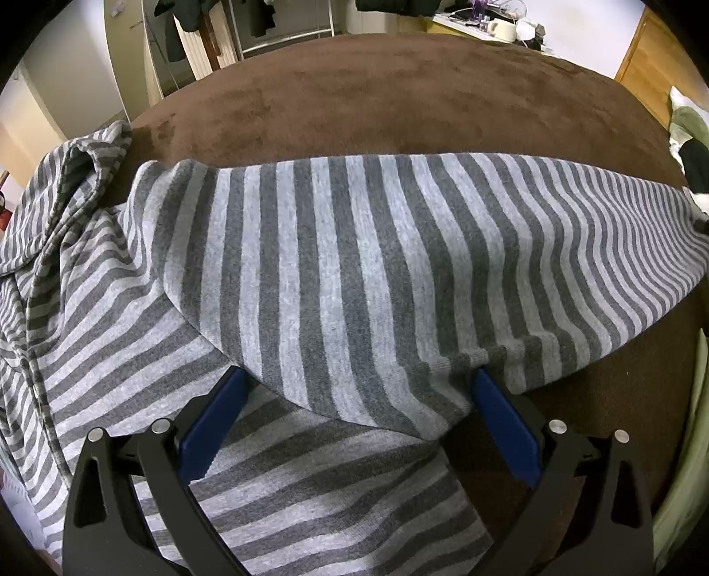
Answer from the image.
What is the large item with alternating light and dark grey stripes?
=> A striped garment
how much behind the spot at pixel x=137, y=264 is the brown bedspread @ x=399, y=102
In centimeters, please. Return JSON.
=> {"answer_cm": 5.7}
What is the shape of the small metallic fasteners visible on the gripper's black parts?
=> The fasteners are round.
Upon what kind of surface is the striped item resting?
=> A brown, fabric-covered surface
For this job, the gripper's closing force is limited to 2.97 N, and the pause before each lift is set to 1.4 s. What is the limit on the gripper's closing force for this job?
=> The gripper's closing force is limited to 2.97 N.
